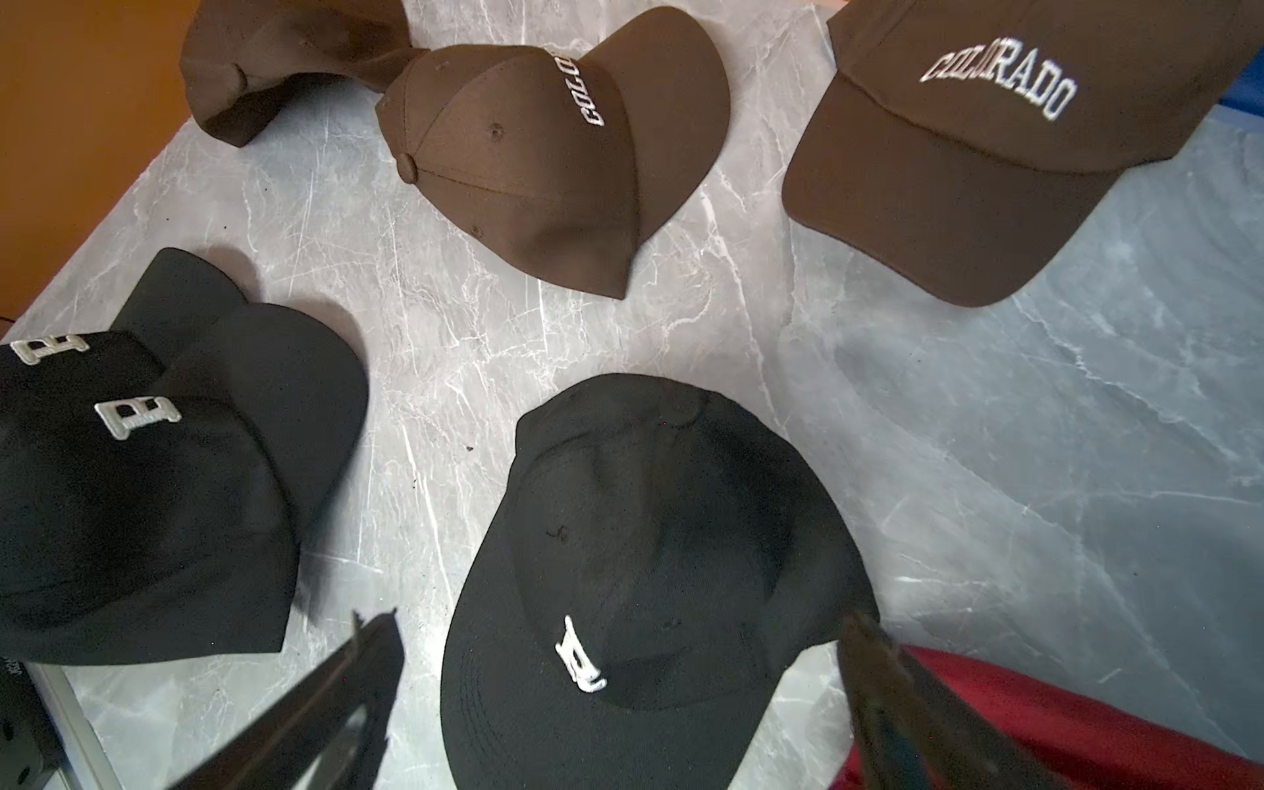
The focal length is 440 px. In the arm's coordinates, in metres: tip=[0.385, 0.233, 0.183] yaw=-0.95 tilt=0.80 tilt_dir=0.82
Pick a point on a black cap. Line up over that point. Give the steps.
Black cap: at (669, 563)
Spot straight below the gripper: (660, 598)
Gap right in the picture ~ 0.004 m
Gap up in the picture ~ 0.012 m
Picture right, in the arm's axes = (cos(yaw), sin(yaw)) = (cos(-0.95), sin(-0.95)) = (0.582, -0.813)
Picture up, in the arm's axes = (-sin(yaw), cos(yaw)) = (0.813, 0.582)
Move = gap right * picture right + gap up * picture up = 0.004 * (0.582, -0.813) + 0.012 * (0.813, 0.582) = (0.012, 0.004) m
Target = tip + move = (0.385, 0.233) + (0.012, 0.004) = (0.397, 0.237) m
Distance to move = sqrt(0.012**2 + 0.004**2) = 0.013 m
Lined up to begin with (within 0.02 m)? 0.013 < 0.02, so yes
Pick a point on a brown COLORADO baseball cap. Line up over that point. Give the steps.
Brown COLORADO baseball cap: at (989, 110)
Spot straight below the gripper: (660, 598)
Gap right in the picture ~ 0.174 m
Gap up in the picture ~ 0.218 m
Picture right, in the arm's axes = (cos(yaw), sin(yaw)) = (cos(-0.95), sin(-0.95)) = (0.582, -0.813)
Picture up, in the arm's axes = (-sin(yaw), cos(yaw)) = (0.813, 0.582)
Move = gap right * picture right + gap up * picture up = 0.174 * (0.582, -0.813) + 0.218 * (0.813, 0.582) = (0.279, -0.015) m
Target = tip + move = (0.385, 0.233) + (0.279, -0.015) = (0.664, 0.218) m
Distance to move = sqrt(0.279**2 + (-0.015)**2) = 0.279 m
Lined up to begin with (within 0.02 m)? 0.279 >= 0.02, so no
